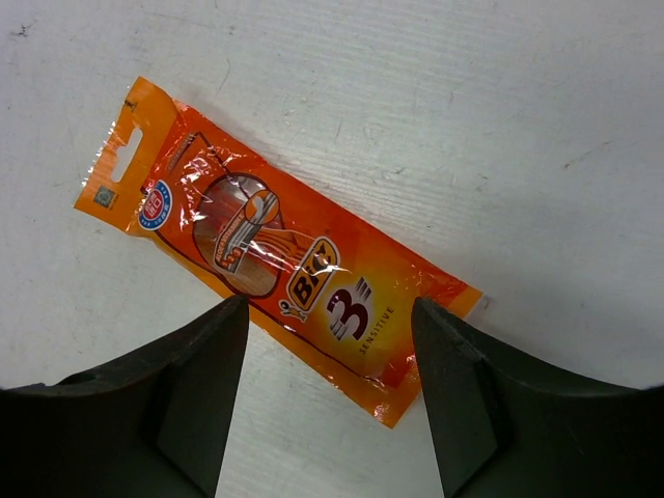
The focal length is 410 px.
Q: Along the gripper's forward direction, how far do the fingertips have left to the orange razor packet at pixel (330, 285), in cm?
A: 1.8
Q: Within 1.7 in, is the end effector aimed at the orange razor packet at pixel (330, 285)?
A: yes
